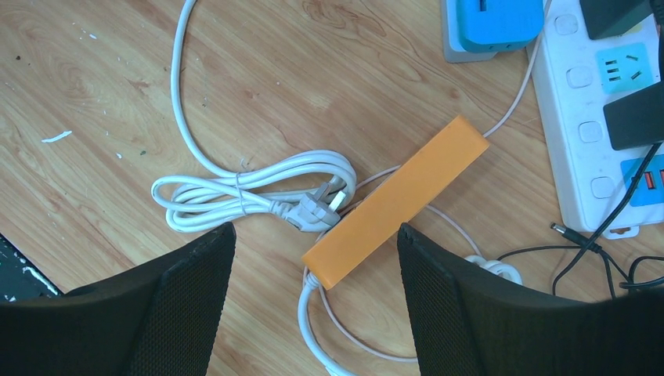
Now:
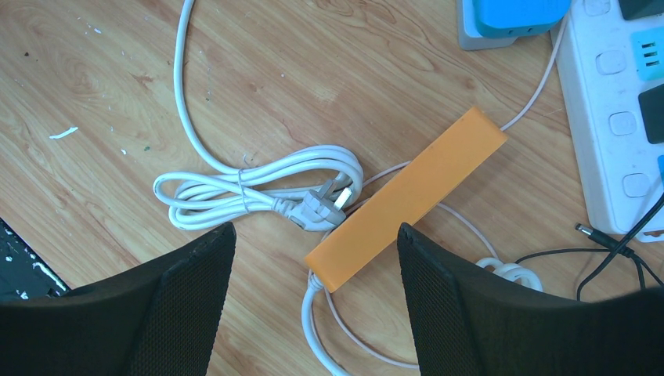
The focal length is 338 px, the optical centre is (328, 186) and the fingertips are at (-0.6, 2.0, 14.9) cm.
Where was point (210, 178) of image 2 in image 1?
[207, 182]
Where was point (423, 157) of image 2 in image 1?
[413, 161]
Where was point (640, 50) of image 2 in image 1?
[604, 66]
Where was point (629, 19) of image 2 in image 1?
[595, 38]
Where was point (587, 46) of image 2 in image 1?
[559, 62]
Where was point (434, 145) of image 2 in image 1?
[423, 151]
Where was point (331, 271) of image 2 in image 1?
[328, 270]
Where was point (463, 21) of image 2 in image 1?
[449, 36]
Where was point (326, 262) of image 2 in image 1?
[323, 261]
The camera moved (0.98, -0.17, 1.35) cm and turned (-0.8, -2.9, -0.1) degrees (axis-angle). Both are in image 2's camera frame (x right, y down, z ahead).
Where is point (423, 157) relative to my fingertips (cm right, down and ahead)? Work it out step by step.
Match in image 1: (413, 161)
Lens distortion: small
With the camera's turn undone = (413, 161) rotated by (0.8, 2.9, 0.1) degrees = (432, 156)
Shift in x = 432 − 423 = 9 px, too small to triangulate
Depth ≈ 22.1 cm
Right of the camera = (x − centre x) × depth / focal length = (423 − 328) × 22.1 / 338 = 6.2 cm
Down from the camera = (y − centre y) × depth / focal length = (157 − 186) × 22.1 / 338 = -1.9 cm
Offset = (right, down, depth) − fingertips = (6.2, -1.9, 22.1) − (-0.6, 2.0, 14.9) = (6.8, -3.9, 7.2) cm
If I closed now, would that point be between the fingertips? no
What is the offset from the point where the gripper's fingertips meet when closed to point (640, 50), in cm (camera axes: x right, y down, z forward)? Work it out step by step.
Match in image 1: (604, 66)
Lens distortion: small
With the camera's turn undone = (604, 66) rotated by (0.8, 2.9, 0.1) degrees = (636, 56)
Shift in y = 56 − 50 = 6 px, too small to triangulate
Depth ≈ 22.3 cm
Right of the camera = (x − centre x) × depth / focal length = (640 − 328) × 22.3 / 338 = 20.6 cm
Down from the camera = (y − centre y) × depth / focal length = (50 − 186) × 22.3 / 338 = -9.0 cm
Offset = (right, down, depth) − fingertips = (20.6, -9.0, 22.3) − (-0.6, 2.0, 14.9) = (21.2, -11.0, 7.4) cm
If I closed now, would that point be between the fingertips? no
